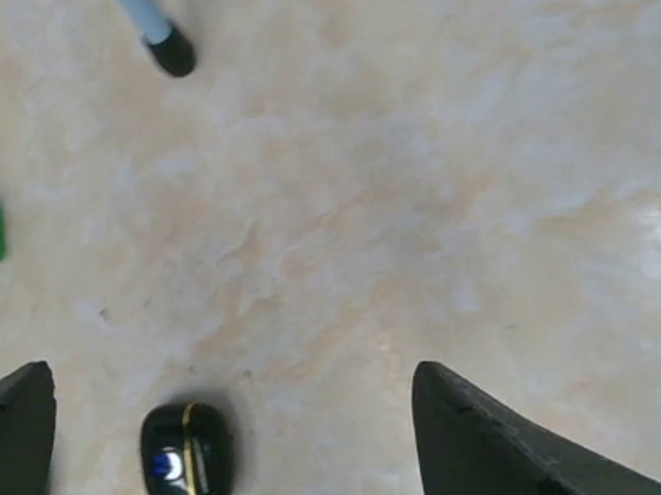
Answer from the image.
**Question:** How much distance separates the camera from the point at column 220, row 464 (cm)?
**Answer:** 32.5

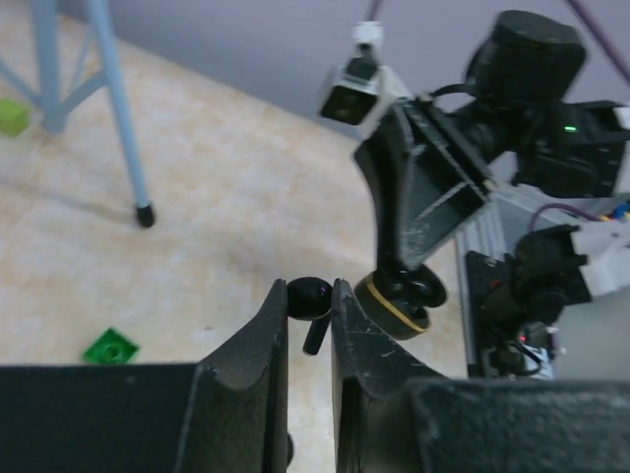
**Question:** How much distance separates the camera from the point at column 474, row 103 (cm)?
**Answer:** 31.4

